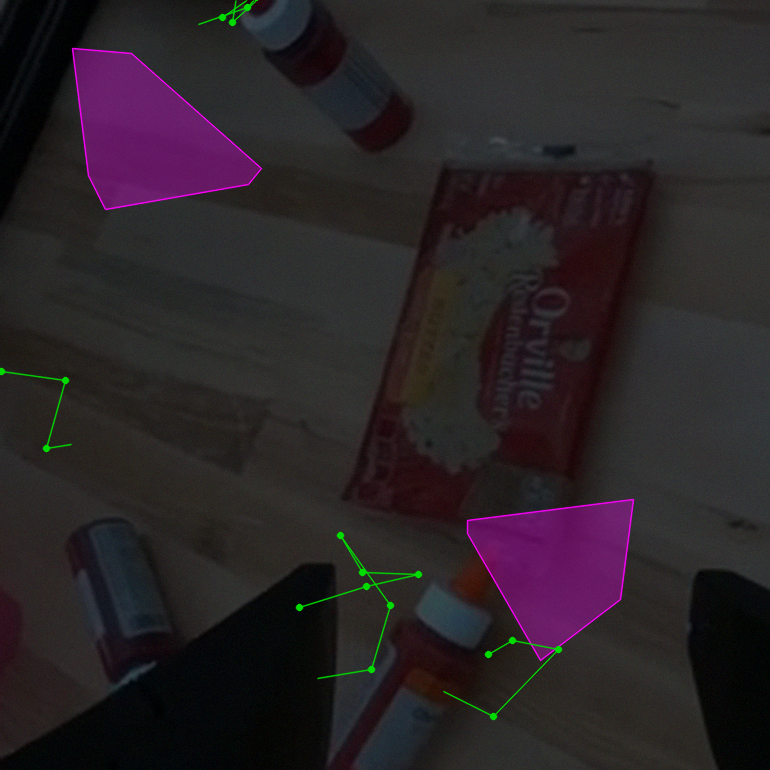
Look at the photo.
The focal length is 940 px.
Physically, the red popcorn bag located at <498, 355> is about 17.4 cm in length.
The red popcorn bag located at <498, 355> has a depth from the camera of 38.7 cm.
